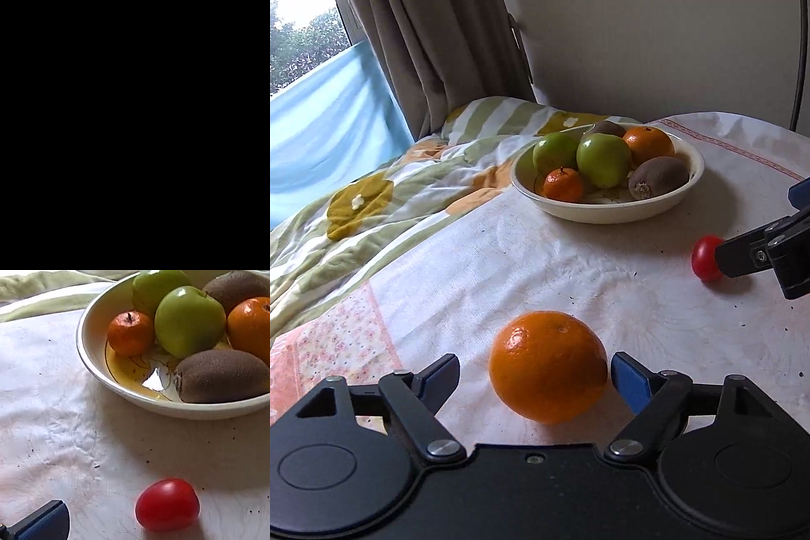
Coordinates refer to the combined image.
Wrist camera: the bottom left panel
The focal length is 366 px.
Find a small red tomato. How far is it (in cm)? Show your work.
Pixel: (167, 505)
Edge pixels: (135, 514), (198, 498)
Apparent span = √((198 - 135)² + (514 - 498)²) = 65 px
Real span ≈ 3.7 cm
Depth = focal length × real span / apparent span = 366 × 3.7 / 65 = 20.8 cm
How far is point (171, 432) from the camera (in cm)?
25.5
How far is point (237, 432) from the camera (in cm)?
25.4
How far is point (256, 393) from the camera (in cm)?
23.8
